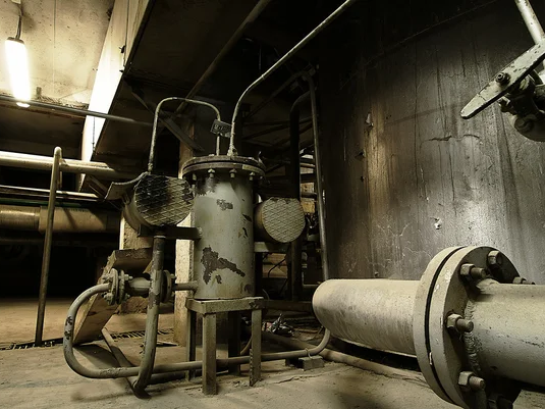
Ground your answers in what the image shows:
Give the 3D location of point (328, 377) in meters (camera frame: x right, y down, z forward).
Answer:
(0.32, 1.00, 2.02)

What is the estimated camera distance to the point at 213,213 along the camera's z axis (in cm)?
197

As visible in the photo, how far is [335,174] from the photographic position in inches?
100

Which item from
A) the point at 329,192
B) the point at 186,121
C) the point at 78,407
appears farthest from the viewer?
the point at 186,121

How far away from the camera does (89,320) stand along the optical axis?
2618 mm

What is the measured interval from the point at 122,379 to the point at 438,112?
2.32 metres

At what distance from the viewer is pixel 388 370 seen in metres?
1.99

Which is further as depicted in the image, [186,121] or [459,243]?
[186,121]

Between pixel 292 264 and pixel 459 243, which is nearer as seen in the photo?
pixel 459 243

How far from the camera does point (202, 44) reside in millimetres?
2260

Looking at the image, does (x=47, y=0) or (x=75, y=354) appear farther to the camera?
(x=47, y=0)

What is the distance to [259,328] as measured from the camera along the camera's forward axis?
2018 mm

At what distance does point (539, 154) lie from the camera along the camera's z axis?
156 cm

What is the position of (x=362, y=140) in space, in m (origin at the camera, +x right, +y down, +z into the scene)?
(0.59, -0.42, 2.31)

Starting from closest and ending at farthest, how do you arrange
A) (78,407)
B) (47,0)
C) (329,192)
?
(78,407) < (329,192) < (47,0)

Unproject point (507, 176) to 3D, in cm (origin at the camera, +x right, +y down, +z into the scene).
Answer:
(110, -13, 163)

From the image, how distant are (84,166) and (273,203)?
3261 mm

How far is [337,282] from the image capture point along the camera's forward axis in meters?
1.32

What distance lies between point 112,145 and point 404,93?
329 cm

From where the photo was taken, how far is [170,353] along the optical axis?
263 cm

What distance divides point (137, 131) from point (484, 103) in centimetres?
336

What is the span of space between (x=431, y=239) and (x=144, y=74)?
226 cm

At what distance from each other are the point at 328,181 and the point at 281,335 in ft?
4.87
